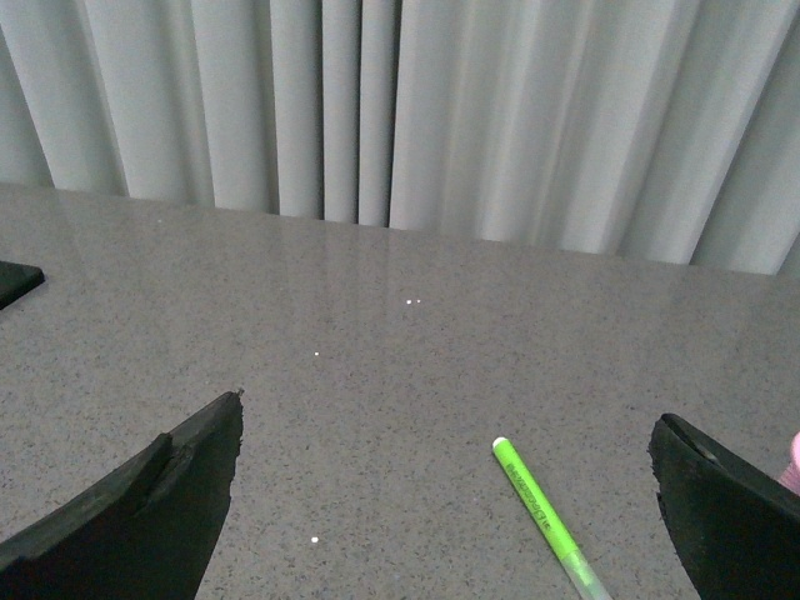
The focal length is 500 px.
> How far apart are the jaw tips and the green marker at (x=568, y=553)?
26.6 cm.
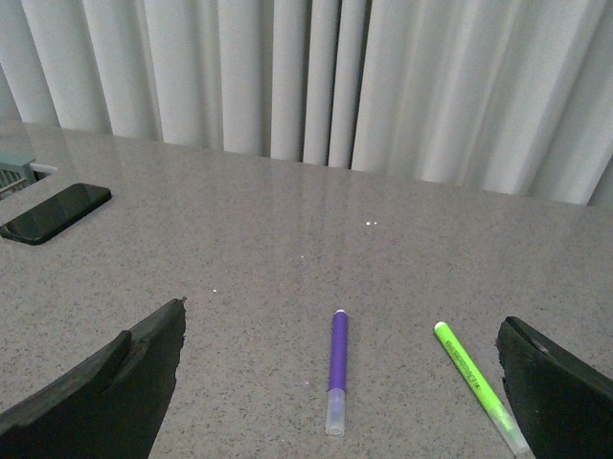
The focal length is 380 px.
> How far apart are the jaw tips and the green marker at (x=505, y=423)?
29.3 cm.
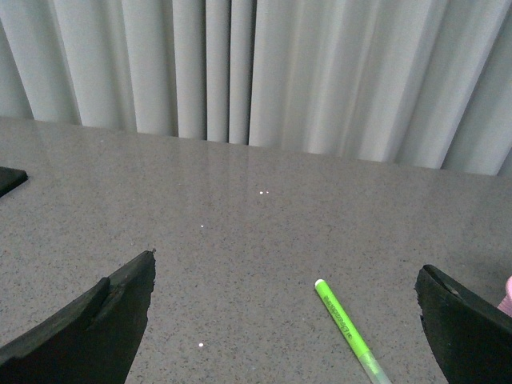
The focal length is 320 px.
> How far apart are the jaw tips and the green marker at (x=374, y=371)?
26.6 cm.
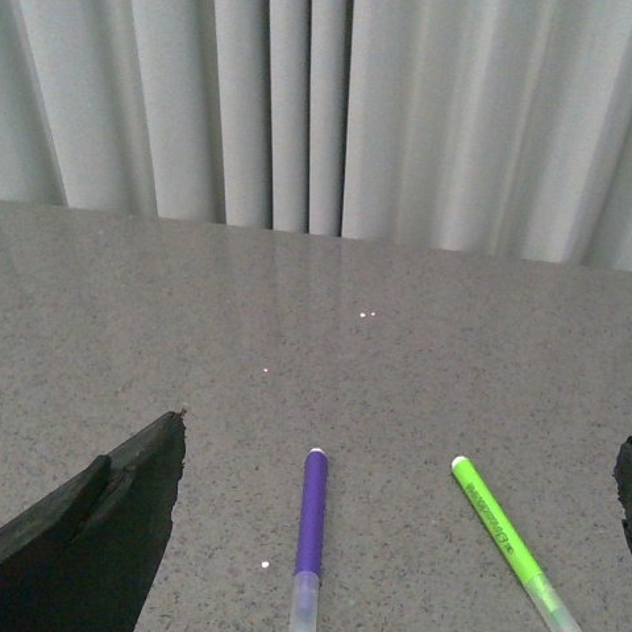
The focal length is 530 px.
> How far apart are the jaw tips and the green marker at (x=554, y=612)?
26.5 cm.
